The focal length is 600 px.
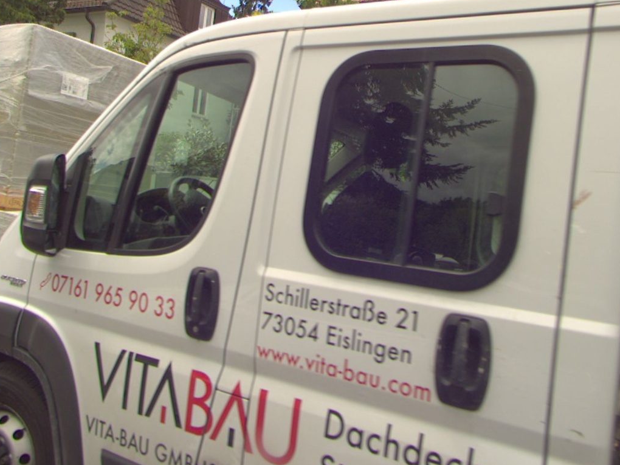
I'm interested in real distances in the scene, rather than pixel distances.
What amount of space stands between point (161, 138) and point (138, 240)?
453mm

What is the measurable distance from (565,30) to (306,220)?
2.72ft

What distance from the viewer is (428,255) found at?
1.52 metres

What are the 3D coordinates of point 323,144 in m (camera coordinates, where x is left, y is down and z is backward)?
(-0.04, -0.25, -1.75)

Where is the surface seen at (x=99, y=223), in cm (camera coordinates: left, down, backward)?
(83, -3, -235)

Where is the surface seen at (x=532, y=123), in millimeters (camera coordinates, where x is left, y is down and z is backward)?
(-540, -257, -1448)

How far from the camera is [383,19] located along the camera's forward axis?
1.64m

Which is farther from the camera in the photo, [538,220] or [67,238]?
[67,238]

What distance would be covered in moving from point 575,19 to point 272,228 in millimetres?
985

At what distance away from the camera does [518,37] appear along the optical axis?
144cm

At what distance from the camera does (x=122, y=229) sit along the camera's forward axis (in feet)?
7.33

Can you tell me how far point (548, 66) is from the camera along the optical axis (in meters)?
1.49

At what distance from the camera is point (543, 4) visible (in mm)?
1403

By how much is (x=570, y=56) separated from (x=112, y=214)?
5.49 ft

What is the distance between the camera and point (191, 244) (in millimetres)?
1960

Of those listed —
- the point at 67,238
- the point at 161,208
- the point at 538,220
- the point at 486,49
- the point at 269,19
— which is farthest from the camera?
the point at 161,208

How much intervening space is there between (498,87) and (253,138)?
768 millimetres

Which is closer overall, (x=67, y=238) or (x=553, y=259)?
(x=553, y=259)

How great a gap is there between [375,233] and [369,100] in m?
0.37

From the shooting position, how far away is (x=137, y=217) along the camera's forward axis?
2.30 m

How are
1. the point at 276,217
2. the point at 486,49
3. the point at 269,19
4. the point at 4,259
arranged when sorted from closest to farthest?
1. the point at 486,49
2. the point at 276,217
3. the point at 269,19
4. the point at 4,259

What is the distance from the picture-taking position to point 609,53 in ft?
4.39

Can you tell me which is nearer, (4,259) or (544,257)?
(544,257)
